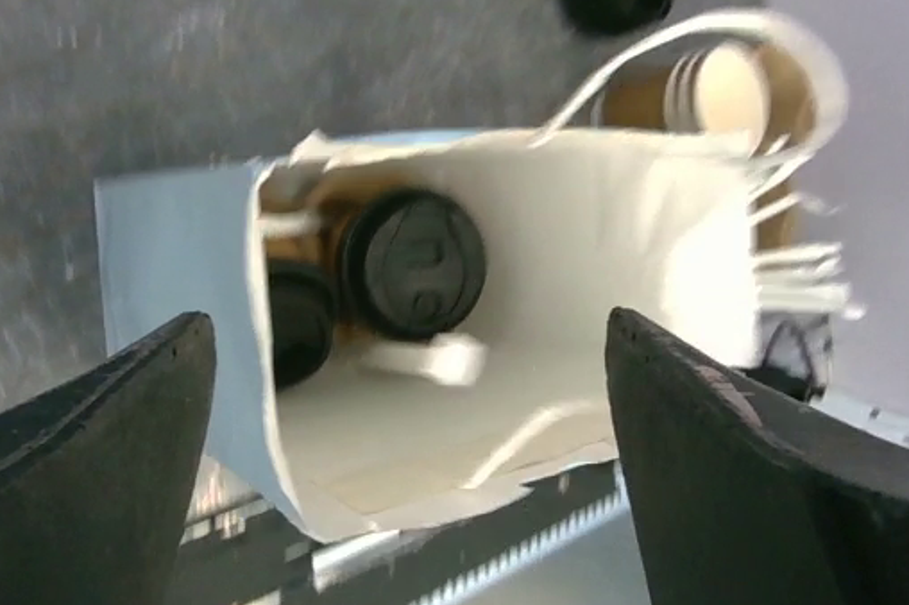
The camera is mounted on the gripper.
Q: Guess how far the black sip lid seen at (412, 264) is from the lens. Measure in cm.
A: It's 42.3 cm away.
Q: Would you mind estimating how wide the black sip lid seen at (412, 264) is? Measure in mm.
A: Probably around 82 mm.
